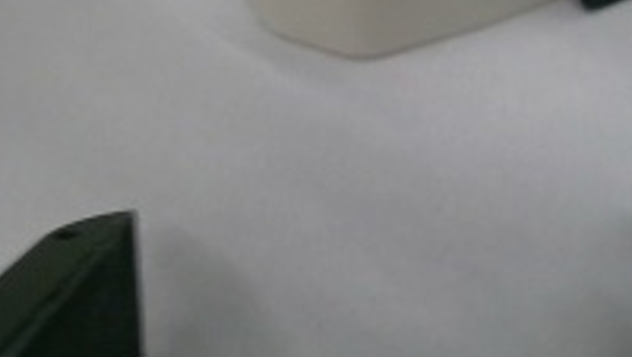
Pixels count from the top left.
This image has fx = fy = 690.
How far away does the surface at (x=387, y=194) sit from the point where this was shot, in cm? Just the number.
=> 11.9
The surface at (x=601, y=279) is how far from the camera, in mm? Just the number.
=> 109
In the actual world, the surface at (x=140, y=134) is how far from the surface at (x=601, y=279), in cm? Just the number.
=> 8.4
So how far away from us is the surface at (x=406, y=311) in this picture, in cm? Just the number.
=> 10.9
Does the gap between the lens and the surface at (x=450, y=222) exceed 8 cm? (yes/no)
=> yes
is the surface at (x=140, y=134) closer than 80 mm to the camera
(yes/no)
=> no
